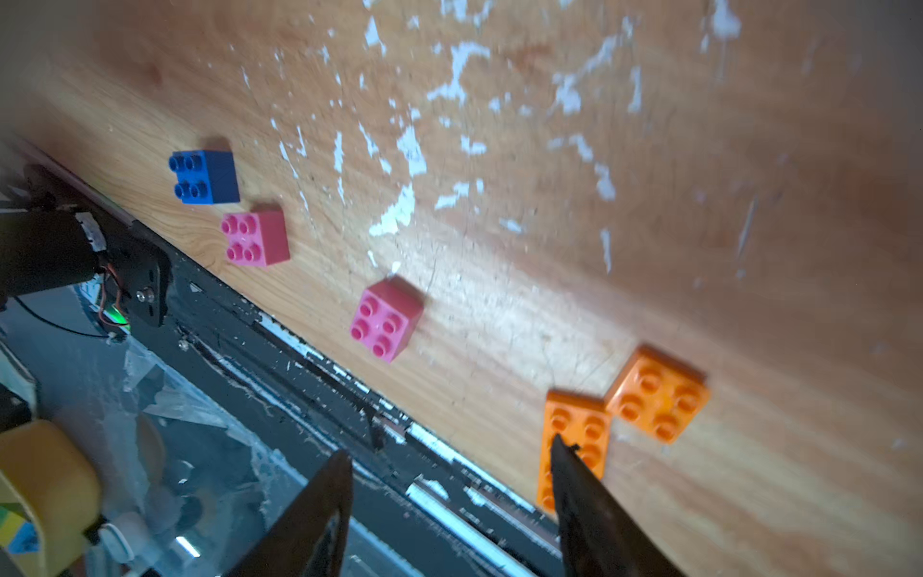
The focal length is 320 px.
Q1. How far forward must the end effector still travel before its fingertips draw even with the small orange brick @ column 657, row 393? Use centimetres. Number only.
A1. 4.9

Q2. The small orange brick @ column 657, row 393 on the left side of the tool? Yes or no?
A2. No

